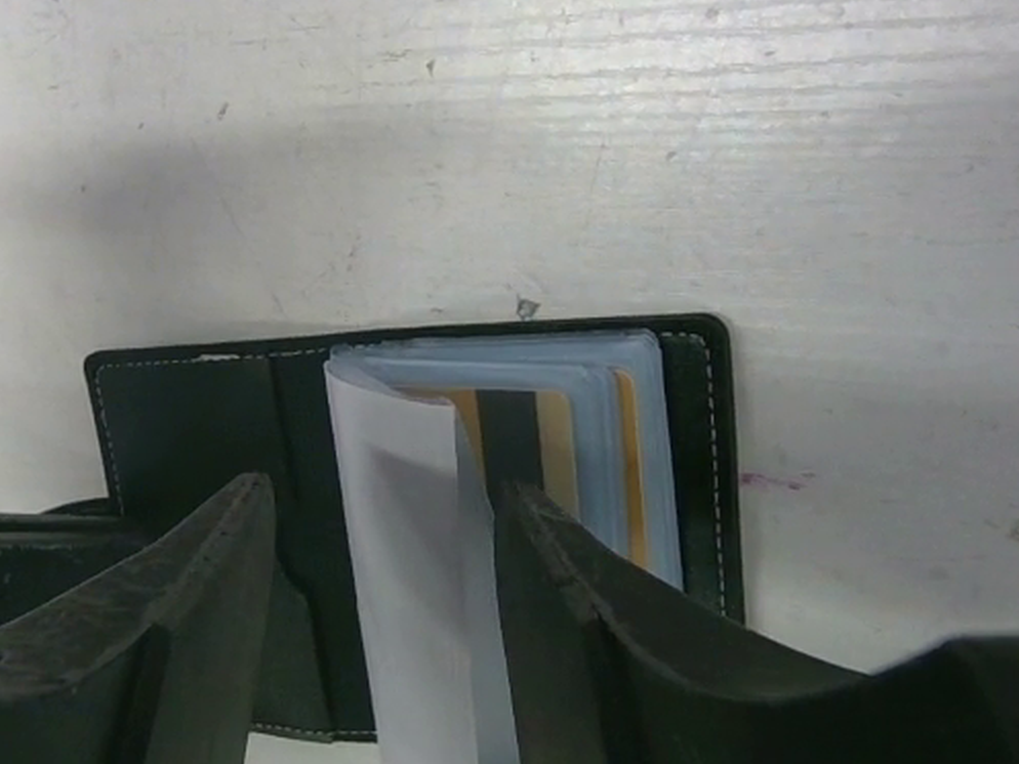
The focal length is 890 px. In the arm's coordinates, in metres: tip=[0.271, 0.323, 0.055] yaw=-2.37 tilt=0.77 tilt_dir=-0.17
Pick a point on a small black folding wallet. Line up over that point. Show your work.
Small black folding wallet: at (193, 408)
Where the gripper would land: (423, 466)
Gap right in the image ≈ -0.074 m
Gap up in the image ≈ -0.006 m (measured in the arm's xy plane; from this camera angle, the point appears above the landing spot)
Image right, in the arm's axes = (cos(yaw), sin(yaw)) = (cos(-2.37), sin(-2.37)) = (-0.717, -0.697)
Image up, in the arm's axes = (-sin(yaw), cos(yaw)) = (0.697, -0.717)
Move = gap right × image right + gap up × image up = -0.074 × (-0.717, -0.697) + (-0.006) × (0.697, -0.717) = (0.049, 0.056) m
Target = tip + move = (0.271, 0.323) + (0.049, 0.056) = (0.320, 0.379) m
Distance to move = √(0.049² + 0.056²) = 0.074 m
Lined up before moving (within 0.02 m)? 0.074 ≥ 0.02, so no
